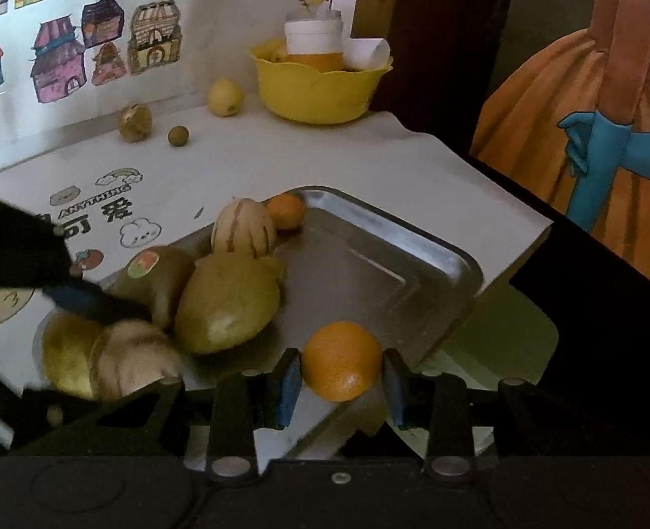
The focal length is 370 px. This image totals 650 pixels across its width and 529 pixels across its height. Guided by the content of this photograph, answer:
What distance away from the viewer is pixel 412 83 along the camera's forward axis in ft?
2.037

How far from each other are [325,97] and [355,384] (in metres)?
0.418

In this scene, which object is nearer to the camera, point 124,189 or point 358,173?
point 124,189

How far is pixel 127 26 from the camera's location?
37.3cm

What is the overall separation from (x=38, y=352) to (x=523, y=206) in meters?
0.527

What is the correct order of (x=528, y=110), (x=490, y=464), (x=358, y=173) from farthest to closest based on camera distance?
(x=528, y=110)
(x=358, y=173)
(x=490, y=464)

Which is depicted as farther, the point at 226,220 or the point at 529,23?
the point at 529,23

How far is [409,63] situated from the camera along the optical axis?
585 millimetres

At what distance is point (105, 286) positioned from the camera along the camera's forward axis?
24.9cm

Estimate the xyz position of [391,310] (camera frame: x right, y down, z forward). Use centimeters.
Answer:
(4.8, 3.3, 26.6)

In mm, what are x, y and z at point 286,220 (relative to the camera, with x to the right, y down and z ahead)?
(-33, -38, 320)

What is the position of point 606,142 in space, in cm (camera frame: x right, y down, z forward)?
(48.0, -21.3, 48.5)

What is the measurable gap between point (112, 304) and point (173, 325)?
0.053 m

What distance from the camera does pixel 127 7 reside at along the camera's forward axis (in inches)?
14.01

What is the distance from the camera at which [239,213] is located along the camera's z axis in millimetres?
265

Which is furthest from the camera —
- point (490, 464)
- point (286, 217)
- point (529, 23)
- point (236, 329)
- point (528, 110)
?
point (528, 110)

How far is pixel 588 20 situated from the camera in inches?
16.12

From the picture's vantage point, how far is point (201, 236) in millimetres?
301

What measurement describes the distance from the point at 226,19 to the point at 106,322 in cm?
50.1

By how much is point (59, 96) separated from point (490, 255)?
0.558m

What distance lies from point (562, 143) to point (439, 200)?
1.207ft

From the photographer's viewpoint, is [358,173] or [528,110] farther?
[528,110]

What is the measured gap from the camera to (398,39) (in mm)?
531
